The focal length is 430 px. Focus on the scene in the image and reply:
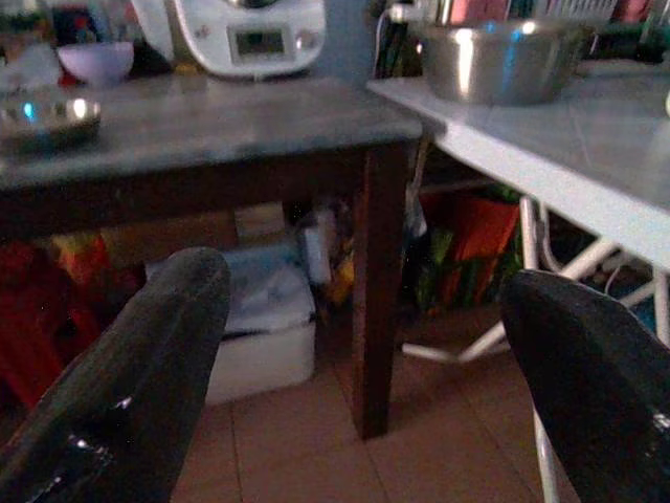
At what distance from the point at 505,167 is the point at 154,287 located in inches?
18.60

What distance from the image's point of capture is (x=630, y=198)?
346 mm

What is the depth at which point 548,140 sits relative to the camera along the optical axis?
18.96 inches

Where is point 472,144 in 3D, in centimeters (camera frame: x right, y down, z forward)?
(16.8, -13.5, 53.1)

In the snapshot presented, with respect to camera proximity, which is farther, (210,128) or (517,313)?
(210,128)

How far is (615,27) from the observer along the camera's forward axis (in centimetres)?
87.8

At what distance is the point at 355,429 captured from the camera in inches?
38.45

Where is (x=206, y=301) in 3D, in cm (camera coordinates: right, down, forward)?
(-2.6, 1.0, 8.3)

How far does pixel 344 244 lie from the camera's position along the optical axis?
1.06 m

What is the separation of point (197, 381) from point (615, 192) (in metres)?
0.39

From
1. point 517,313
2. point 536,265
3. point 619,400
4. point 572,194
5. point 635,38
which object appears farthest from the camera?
point 635,38

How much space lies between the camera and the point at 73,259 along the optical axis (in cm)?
102.6

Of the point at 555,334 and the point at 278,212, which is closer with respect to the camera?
the point at 555,334

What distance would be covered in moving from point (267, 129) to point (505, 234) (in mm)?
762

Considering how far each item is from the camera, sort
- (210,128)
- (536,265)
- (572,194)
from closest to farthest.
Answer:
(572,194), (210,128), (536,265)

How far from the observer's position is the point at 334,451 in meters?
0.93

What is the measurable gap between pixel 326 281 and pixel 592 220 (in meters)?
0.75

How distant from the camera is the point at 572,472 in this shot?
0.07 meters

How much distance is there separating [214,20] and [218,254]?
0.86 m

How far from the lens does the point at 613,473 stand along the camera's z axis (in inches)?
2.55

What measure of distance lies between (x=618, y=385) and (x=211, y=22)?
35.99 inches

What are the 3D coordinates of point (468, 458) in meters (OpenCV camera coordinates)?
(0.281, 0.447, 0.913)

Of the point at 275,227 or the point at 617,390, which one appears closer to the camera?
the point at 617,390
